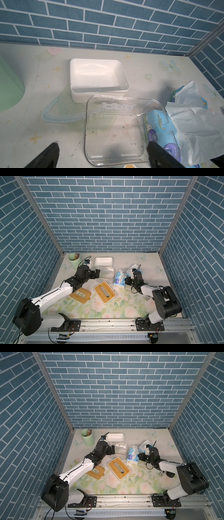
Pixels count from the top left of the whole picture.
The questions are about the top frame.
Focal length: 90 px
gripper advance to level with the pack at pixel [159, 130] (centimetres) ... 11
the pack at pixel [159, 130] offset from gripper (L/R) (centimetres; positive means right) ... 14
